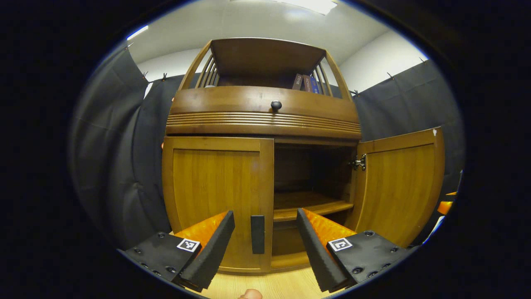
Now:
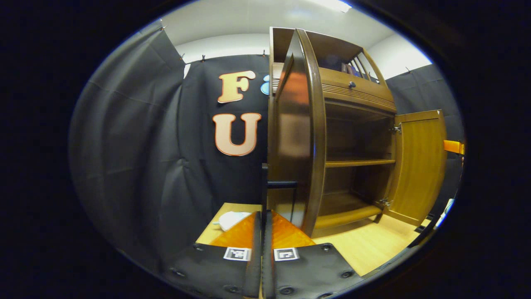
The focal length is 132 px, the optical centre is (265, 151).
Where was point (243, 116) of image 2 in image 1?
hidden
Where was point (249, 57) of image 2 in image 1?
hidden
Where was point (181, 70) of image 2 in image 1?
[142, 90]
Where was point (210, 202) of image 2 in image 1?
[165, 223]
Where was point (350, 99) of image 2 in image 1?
[266, 127]
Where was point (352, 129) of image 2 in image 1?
[306, 157]
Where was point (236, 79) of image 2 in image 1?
hidden
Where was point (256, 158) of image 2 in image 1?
hidden
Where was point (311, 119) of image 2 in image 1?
moved
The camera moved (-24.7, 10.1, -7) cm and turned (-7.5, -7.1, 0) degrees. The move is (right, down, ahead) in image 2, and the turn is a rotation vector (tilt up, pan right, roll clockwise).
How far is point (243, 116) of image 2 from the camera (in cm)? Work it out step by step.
In image 1: hidden, so can't triangulate
Depth ≈ 81.9 cm
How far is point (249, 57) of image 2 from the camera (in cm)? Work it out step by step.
In image 1: hidden, so can't triangulate
Depth ≈ 85.5 cm
